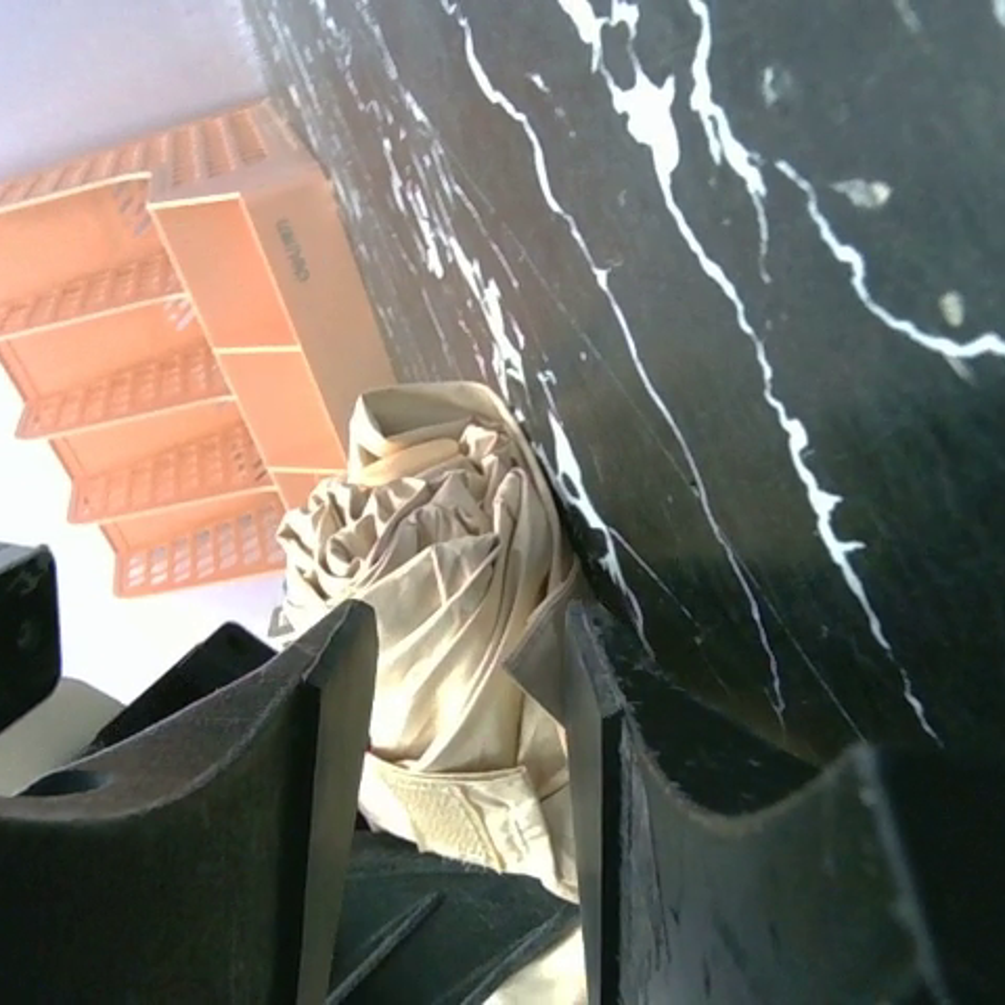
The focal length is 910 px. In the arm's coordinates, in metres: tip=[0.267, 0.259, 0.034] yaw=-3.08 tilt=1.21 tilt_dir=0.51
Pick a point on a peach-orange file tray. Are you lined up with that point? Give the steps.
Peach-orange file tray: at (183, 250)
Going straight down, the gripper lands at: (615, 554)
Gap right in the picture: about -0.286 m
Gap up in the picture: about -0.276 m (as if seen from straight overhead; perspective puts the point's pixel above the landing spot)
Picture right, in the arm's axes = (cos(yaw), sin(yaw)) = (cos(-3.08), sin(-3.08)) = (-0.998, -0.062)
Picture up, in the arm's axes = (-sin(yaw), cos(yaw)) = (0.062, -0.998)
Move = gap right * picture right + gap up * picture up = -0.286 * (-0.998, -0.062) + (-0.276) * (0.062, -0.998) = (0.268, 0.293) m
Target = tip + move = (0.267, 0.259) + (0.268, 0.293) = (0.535, 0.552) m
Distance to move = sqrt(0.268^2 + 0.293^2) = 0.397 m
Lined up (within 0.02 m)? 0.397 >= 0.02, so no
